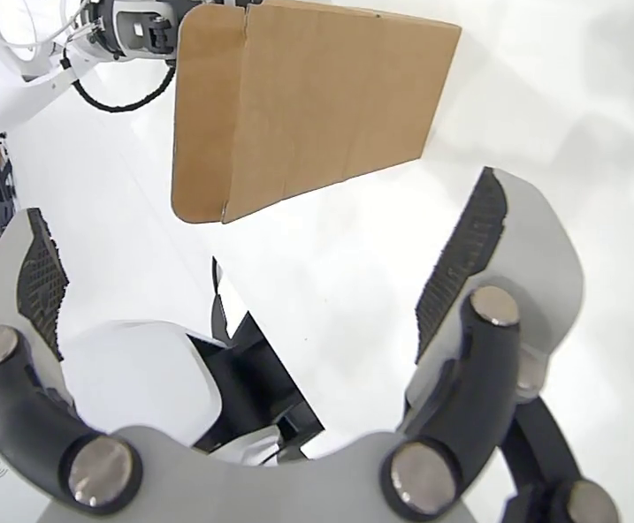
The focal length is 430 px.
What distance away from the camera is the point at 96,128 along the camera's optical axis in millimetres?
2362

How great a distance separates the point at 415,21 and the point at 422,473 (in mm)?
194

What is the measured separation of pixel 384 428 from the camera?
375 mm

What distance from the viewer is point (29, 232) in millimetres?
95

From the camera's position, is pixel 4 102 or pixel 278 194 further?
pixel 4 102

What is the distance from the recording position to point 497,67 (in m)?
0.222

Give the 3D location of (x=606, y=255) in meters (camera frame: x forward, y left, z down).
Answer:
(0.221, -0.141, -0.003)

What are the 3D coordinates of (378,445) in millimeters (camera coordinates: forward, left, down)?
(69, -8, 27)

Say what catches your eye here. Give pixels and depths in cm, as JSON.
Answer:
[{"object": "carton", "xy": [323, 97], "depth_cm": 16.8}]

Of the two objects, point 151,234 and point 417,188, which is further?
point 151,234

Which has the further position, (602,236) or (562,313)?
(602,236)

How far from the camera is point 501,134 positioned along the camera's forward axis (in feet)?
0.768

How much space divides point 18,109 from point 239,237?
25.2 cm

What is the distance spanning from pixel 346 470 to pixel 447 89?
0.759 ft

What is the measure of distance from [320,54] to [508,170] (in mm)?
138

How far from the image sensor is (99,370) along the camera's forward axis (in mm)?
460

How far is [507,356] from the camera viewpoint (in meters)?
0.077

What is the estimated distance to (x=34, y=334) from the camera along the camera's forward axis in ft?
0.264
